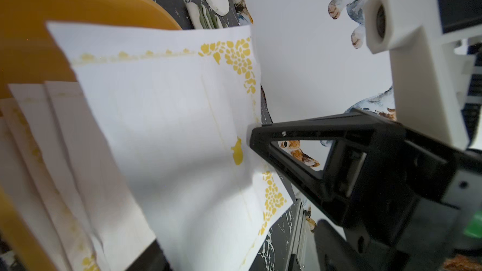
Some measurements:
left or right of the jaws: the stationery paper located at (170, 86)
left
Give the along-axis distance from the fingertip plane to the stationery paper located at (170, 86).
1.1 cm
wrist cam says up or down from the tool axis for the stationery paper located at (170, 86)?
up
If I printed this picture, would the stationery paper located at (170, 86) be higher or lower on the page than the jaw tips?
higher
